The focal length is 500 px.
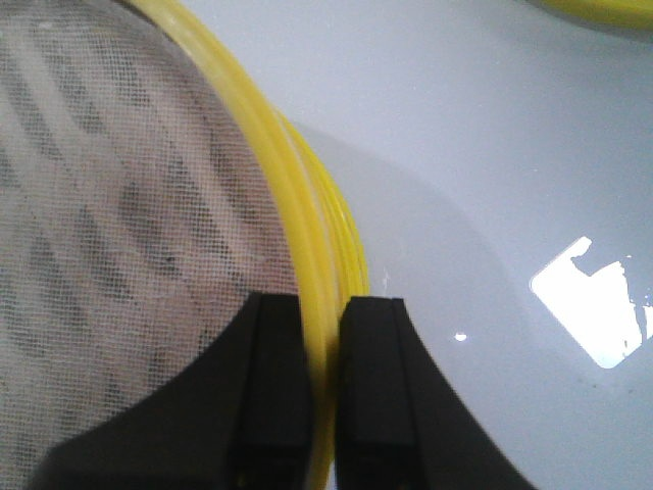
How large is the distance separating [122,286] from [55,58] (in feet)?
0.22

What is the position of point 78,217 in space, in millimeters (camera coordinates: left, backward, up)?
(73, -147, 1)

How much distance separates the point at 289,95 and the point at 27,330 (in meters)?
0.14

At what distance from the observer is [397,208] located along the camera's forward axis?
0.23m

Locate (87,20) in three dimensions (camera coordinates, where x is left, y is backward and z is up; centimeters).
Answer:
(6.6, -13.9, 5.5)

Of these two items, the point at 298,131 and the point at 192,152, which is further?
the point at 298,131

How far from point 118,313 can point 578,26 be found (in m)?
0.22

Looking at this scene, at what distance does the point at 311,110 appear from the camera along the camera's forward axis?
0.23 m

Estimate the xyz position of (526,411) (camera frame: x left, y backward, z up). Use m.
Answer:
(-0.086, -0.217, -0.081)

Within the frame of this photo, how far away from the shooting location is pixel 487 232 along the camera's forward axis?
0.22 metres

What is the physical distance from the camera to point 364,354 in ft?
0.30

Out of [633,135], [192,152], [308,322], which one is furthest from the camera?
[633,135]

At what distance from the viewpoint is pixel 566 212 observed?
0.22 metres

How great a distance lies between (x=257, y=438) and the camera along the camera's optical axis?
0.07 metres

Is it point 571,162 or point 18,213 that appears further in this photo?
point 571,162

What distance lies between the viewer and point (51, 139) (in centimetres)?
14.6

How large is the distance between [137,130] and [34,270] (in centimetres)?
5.2

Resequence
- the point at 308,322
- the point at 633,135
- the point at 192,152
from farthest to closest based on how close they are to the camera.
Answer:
the point at 633,135 > the point at 192,152 > the point at 308,322

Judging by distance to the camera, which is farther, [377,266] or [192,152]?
[377,266]

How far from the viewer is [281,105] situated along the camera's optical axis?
0.23 m

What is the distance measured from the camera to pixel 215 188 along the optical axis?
13.8 centimetres

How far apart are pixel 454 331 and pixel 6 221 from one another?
0.571 ft

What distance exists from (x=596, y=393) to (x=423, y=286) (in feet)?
0.28
